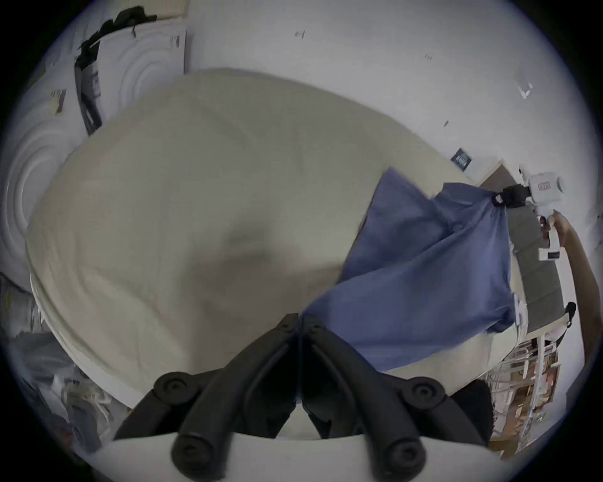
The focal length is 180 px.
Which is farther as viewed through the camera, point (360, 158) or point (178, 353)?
point (360, 158)

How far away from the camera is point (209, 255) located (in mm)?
181

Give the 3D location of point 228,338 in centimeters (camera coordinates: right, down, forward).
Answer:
(-7.3, 9.7, 15.2)

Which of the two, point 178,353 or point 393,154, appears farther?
point 393,154

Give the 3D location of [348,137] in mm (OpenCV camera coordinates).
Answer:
(117, -265, 392)

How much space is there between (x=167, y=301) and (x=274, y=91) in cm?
67.9

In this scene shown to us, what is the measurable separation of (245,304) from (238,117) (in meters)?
0.375

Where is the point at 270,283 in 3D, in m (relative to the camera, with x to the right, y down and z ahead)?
(-0.034, 0.045, 0.188)

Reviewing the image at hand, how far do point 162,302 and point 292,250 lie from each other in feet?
0.530

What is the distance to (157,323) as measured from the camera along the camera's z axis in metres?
0.133

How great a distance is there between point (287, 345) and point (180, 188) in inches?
9.47

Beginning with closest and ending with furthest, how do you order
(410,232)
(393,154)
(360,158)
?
(410,232) < (360,158) < (393,154)

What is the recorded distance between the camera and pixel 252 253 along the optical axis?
0.197 m

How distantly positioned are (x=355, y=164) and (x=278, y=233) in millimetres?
236

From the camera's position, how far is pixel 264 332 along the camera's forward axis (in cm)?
16.5

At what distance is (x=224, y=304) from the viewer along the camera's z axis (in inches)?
6.50

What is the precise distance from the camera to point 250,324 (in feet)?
0.539

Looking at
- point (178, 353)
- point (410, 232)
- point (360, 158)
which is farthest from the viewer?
point (360, 158)

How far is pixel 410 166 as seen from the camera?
0.444 meters

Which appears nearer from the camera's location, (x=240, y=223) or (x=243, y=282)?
(x=243, y=282)

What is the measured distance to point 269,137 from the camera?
300 mm

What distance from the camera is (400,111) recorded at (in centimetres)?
74.4

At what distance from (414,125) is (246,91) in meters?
0.967
